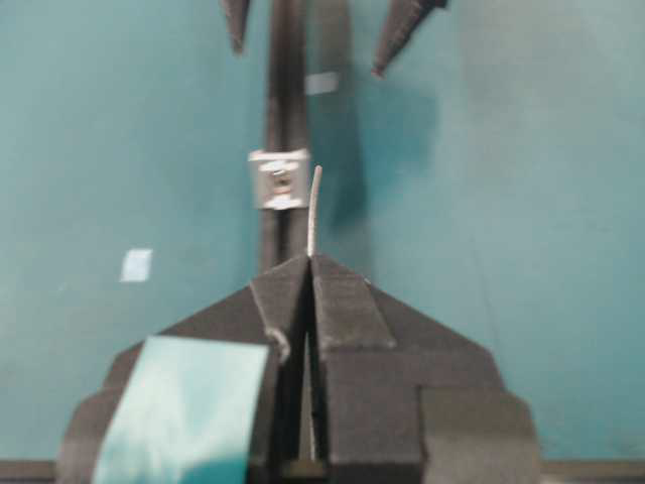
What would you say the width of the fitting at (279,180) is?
approximately 2.0 centimeters
